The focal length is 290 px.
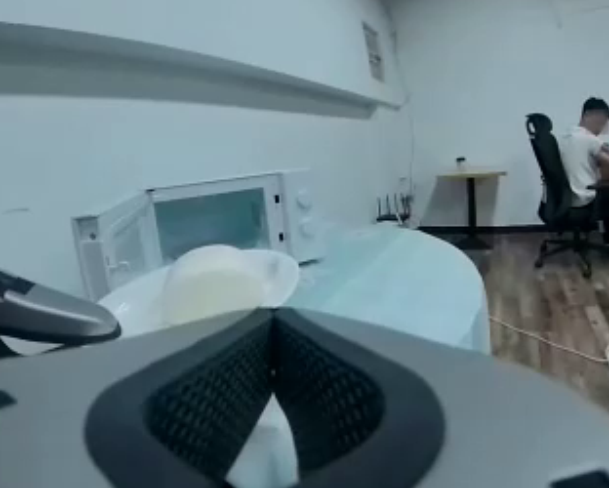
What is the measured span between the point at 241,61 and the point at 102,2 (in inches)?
25.07

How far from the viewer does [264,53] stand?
121.0 cm

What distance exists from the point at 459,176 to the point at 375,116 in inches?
40.84

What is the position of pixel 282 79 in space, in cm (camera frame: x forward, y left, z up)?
(146.1, 11.3, 91.0)

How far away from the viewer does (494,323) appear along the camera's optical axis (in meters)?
1.557

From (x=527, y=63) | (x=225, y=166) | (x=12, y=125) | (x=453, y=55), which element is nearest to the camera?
(x=12, y=125)

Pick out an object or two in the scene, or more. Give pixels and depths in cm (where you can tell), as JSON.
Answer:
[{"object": "plate", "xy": [272, 274]}, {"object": "microwave", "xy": [203, 221], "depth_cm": 91.6}]

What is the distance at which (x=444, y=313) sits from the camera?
0.554 m

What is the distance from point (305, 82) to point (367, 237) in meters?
1.132

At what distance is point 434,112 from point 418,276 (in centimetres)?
304.1

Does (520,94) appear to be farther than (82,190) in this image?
Yes

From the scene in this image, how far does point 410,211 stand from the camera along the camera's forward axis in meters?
3.399

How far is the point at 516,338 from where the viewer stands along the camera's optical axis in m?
1.399

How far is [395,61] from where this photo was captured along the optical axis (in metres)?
3.017

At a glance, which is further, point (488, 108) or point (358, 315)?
point (488, 108)

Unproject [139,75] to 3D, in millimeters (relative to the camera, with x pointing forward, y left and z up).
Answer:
(868, 620, 604)

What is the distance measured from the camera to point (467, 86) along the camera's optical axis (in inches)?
107.59

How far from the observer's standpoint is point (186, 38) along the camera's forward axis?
848mm
